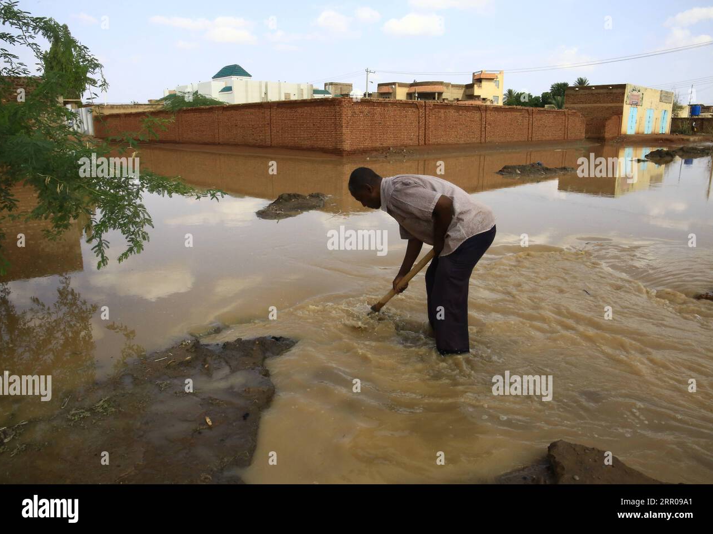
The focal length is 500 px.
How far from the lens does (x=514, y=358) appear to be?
147 inches

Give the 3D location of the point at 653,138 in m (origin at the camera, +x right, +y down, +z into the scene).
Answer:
(22.36, -9.71, 37.43)

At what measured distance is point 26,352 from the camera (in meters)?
3.82

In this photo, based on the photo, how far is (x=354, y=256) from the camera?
640 centimetres

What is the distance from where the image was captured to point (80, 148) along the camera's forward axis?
13.1 ft

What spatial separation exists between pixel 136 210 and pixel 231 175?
11.1 m

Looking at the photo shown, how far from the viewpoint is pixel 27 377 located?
11.2ft

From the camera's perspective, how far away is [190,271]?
5718 mm

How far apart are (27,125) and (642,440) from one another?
5.26 m

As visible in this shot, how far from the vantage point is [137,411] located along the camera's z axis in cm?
291

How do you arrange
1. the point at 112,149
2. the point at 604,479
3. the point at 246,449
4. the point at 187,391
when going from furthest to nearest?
1. the point at 112,149
2. the point at 187,391
3. the point at 246,449
4. the point at 604,479

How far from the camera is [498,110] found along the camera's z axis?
2710cm

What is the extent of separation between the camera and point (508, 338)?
4072mm

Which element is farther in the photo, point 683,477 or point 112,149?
point 112,149

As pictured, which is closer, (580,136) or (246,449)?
(246,449)

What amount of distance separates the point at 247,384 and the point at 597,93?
142 ft

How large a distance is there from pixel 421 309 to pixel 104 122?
11.8 ft

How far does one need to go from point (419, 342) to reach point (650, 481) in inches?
75.9

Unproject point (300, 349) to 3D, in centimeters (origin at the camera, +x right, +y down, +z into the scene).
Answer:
(-43, 63, 379)

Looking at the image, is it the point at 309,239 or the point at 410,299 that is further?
the point at 309,239

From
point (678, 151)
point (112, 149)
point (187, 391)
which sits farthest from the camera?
point (678, 151)

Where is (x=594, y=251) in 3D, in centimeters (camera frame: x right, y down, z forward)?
(328, -22, 684)

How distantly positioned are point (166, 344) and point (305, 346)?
42.8 inches
